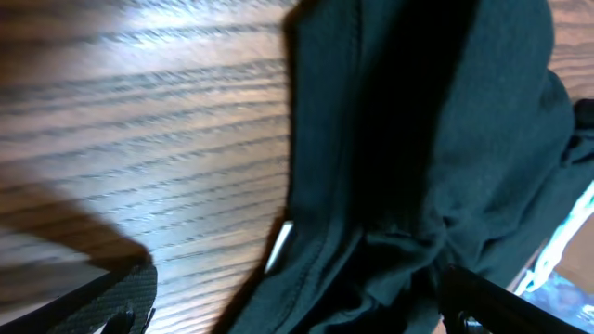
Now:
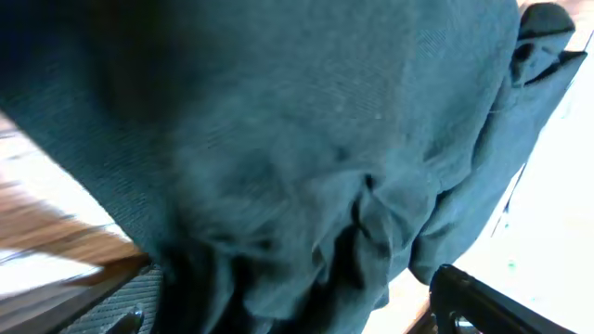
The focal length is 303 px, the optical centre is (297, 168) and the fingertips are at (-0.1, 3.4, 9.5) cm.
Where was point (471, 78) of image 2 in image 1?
[531, 161]
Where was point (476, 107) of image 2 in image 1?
[532, 180]
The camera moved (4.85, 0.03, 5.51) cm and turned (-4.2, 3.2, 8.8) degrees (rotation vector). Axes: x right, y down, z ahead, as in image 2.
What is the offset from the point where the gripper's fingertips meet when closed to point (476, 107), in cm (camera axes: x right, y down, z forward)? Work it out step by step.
Match in image 1: (532, 180)
Lens distortion: small, but the shift is too small to rely on once the turn is undone
Estimated depth ≈ 15.0 cm
Right of the camera ≈ 9.0 cm
Down from the camera ≈ -3.1 cm
Offset = (right, down, depth) − fingertips = (9.0, -3.1, 15.0) − (-0.1, 3.4, 9.5) = (9.1, -6.5, 5.5) cm
Is that point where the fingertips would close? no
